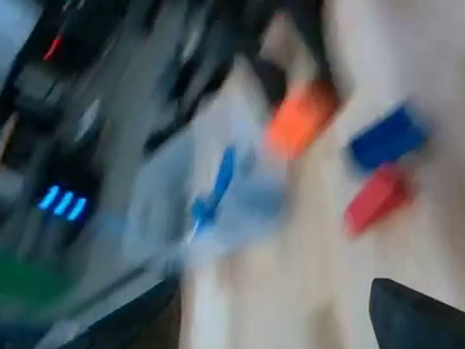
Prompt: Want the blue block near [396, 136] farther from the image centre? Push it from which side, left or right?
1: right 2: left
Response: 2: left

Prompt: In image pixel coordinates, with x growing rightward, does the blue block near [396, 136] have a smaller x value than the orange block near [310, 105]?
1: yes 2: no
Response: 2: no

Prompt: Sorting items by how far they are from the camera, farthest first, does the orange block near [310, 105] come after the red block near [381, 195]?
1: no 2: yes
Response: 2: yes

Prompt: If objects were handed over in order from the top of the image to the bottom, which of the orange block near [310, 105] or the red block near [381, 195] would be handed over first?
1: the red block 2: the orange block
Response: 2: the orange block

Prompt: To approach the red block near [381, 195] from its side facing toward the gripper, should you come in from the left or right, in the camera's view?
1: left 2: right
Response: 1: left

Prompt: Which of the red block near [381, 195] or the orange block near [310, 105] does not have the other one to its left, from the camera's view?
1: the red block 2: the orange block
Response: 2: the orange block

